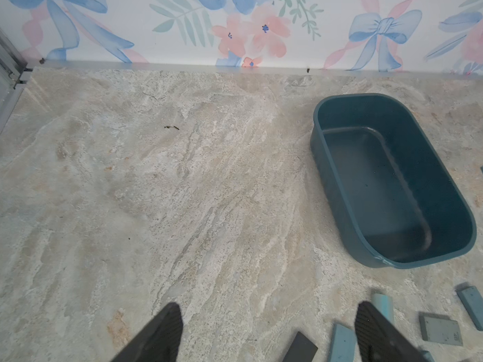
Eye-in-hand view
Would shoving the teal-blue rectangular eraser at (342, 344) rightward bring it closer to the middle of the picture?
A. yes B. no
B. no
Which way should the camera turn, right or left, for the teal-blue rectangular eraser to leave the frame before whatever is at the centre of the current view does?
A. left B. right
A. left
